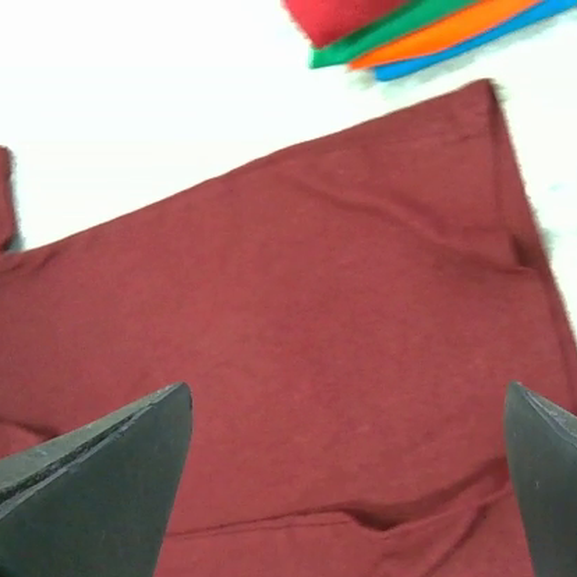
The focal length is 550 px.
Operator: Along the approach direction, how far must the gripper still advance to reach the cloth at pixel 347,293?
Robot: Roughly 0.150 meters.
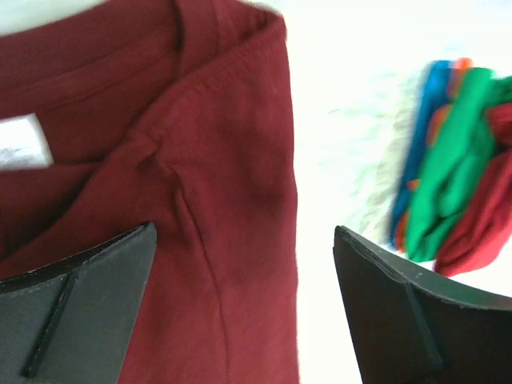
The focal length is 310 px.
Operator: Along the approach direction, how far must the gripper still advance to reach the cloth at pixel 454,164?
Robot: Roughly 0.140 meters.
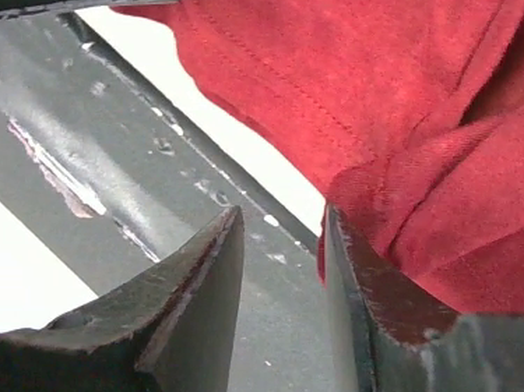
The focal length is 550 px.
Operator: Along the approach direction, how far must the gripper still advance to reach the cloth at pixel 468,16?
Robot: Roughly 0.038 meters.
